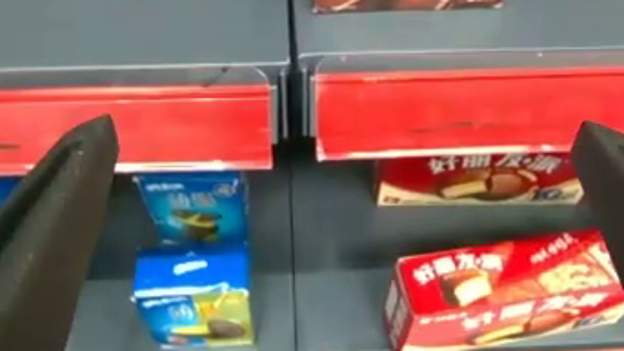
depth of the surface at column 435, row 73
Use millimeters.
256
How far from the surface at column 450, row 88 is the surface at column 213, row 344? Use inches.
16.8
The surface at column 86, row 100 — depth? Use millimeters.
255
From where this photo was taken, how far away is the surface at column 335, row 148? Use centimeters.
27.2
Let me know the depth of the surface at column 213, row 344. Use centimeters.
59.7
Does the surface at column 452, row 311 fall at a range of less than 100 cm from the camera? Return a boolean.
True
